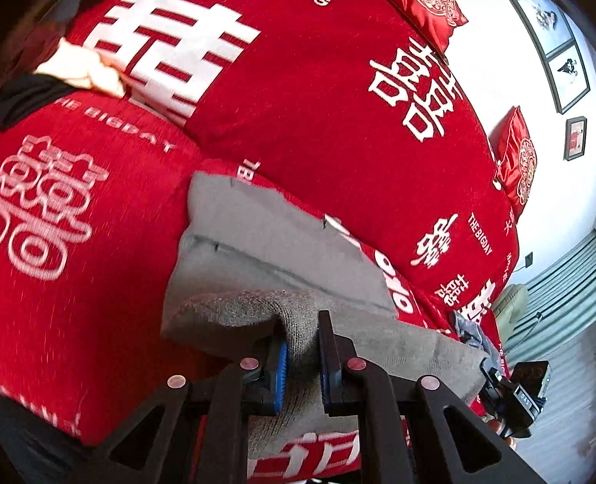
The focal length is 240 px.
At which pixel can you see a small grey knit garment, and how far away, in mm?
(279, 256), 338 mm

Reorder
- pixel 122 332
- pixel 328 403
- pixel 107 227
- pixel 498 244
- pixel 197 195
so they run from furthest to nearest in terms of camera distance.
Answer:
pixel 498 244 → pixel 197 195 → pixel 107 227 → pixel 122 332 → pixel 328 403

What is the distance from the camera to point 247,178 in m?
0.450

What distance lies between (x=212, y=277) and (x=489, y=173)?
33.62 inches

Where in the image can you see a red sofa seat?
[90,294]

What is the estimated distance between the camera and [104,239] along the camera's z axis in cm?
18.9

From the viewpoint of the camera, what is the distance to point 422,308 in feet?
2.418

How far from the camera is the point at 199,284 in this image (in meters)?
0.225

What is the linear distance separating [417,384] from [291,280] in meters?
0.269

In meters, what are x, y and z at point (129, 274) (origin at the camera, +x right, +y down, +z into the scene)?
(-0.173, 0.031, 0.198)

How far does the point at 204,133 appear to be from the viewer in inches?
16.63

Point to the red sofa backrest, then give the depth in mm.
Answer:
(302, 109), 410 mm

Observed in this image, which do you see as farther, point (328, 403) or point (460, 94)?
point (460, 94)

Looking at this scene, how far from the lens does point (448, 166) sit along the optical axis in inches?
20.52

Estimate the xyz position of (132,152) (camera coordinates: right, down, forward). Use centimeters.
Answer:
(-24.5, -13.6, 27.2)

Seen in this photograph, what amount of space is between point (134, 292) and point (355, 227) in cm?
51.3

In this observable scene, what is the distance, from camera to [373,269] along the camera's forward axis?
516mm

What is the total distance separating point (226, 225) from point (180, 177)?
0.459 ft

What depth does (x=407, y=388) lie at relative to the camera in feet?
0.198
